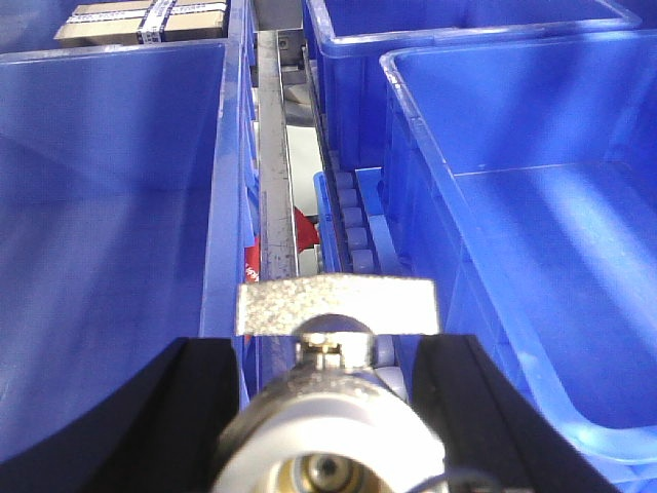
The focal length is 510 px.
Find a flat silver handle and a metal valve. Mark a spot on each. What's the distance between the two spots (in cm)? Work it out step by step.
Flat silver handle: at (338, 306), depth ≈ 11.6 cm
Metal valve: at (334, 443), depth ≈ 8.6 cm
Offset across the image ≈ 1.8 cm
Depth offset = 11.6 - 8.6 = 3.0 cm
Distance = √(offset across the image² + depth offset²) = √(1.8² + 3.0²) = 3.5 cm
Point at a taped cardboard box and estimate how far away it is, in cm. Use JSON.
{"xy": [145, 21], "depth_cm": 75.3}
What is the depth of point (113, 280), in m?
0.49
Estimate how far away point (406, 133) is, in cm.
42.6
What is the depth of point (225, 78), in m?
0.45
